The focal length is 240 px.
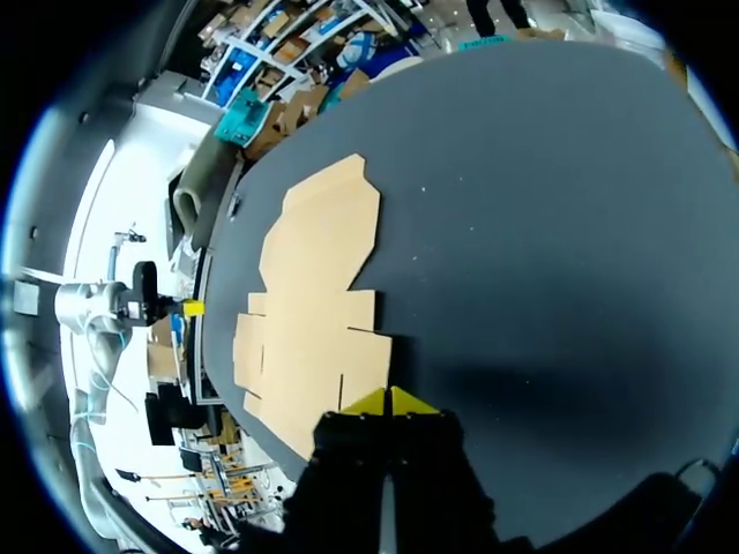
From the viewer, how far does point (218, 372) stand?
0.51 m

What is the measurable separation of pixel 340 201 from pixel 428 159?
0.12 metres

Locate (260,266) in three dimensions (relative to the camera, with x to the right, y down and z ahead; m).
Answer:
(-0.225, -0.053, 0.392)

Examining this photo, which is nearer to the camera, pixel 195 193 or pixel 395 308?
pixel 395 308

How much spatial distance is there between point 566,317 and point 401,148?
9.36 inches

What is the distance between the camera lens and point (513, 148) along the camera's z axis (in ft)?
0.53

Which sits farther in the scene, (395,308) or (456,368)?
(395,308)

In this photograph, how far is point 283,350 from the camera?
1.022 feet

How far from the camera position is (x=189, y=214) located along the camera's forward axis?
147.8 centimetres

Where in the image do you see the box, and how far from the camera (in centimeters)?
(312, 312), 28.1 centimeters

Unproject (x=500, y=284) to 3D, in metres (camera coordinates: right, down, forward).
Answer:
(0.083, -0.008, 0.161)

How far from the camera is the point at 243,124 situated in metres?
1.23

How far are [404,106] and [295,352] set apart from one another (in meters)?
0.36

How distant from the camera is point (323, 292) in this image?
27.2cm

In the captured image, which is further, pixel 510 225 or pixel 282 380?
pixel 282 380

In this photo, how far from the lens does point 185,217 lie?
1.47 m

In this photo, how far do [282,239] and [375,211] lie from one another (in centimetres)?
19.7

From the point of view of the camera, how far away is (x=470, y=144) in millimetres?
189
